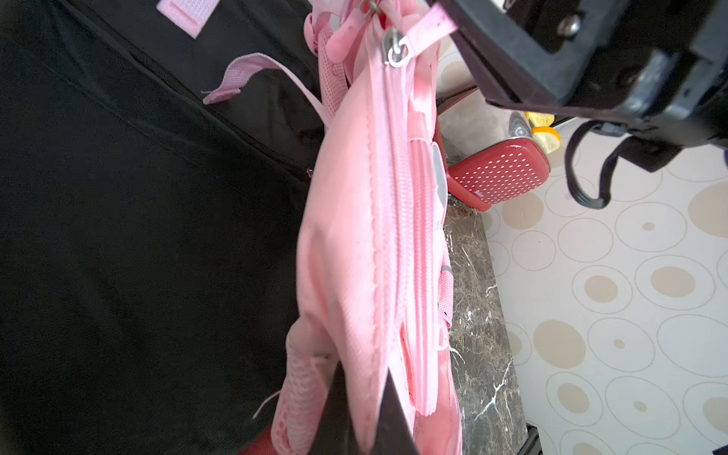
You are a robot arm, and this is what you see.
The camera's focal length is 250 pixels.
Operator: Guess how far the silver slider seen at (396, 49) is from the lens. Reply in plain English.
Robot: Along the camera's viewing axis, the silver slider seen at (396, 49) is 8.9 cm out.
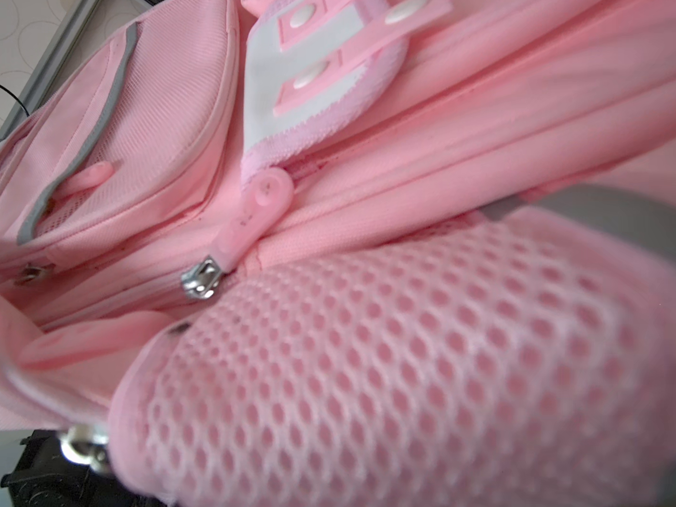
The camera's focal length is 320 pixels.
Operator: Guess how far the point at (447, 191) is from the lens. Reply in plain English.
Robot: Along the camera's viewing axis, the point at (447, 191) is 7.7 cm out.
